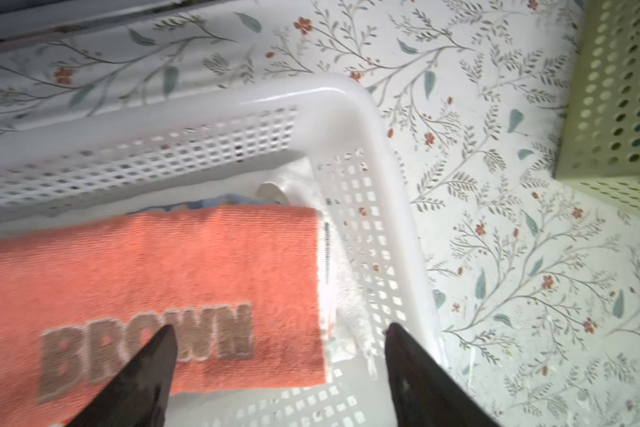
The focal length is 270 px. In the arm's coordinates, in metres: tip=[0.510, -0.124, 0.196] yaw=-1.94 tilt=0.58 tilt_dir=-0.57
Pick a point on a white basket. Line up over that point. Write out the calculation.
White basket: at (86, 162)
Spot straight below the gripper: (256, 272)
Gap right in the picture ≈ -0.115 m
Gap up in the picture ≈ 0.072 m
Picture right, in the arm's axes = (cos(yaw), sin(yaw)) = (cos(-1.94), sin(-1.94)) = (-0.361, -0.933)
Picture up, in the arm's axes = (-sin(yaw), cos(yaw)) = (0.933, -0.361)
Move = gap right × picture right + gap up × picture up = -0.115 × (-0.361, -0.933) + 0.072 × (0.933, -0.361) = (0.109, 0.081) m
Target = tip + move = (0.510, -0.124) + (0.109, 0.081) = (0.619, -0.043) m
Distance to move = √(0.109² + 0.081²) = 0.136 m
Lined up before the move (within 0.02 m)? 0.136 ≥ 0.02, so no
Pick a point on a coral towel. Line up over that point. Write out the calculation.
Coral towel: at (34, 312)
Spot straight below the gripper: (256, 272)
Gap right in the picture ≈ -0.147 m
Gap up in the picture ≈ -0.020 m
Picture right, in the arm's axes = (cos(yaw), sin(yaw)) = (cos(-1.94), sin(-1.94)) = (-0.361, -0.933)
Picture up, in the arm's axes = (-sin(yaw), cos(yaw)) = (0.933, -0.361)
Move = gap right × picture right + gap up × picture up = -0.147 × (-0.361, -0.933) + (-0.020) × (0.933, -0.361) = (0.034, 0.144) m
Target = tip + move = (0.510, -0.124) + (0.034, 0.144) = (0.544, 0.020) m
Distance to move = √(0.034² + 0.144²) = 0.148 m
Lined up before the move (within 0.02 m)? 0.148 ≥ 0.02, so no
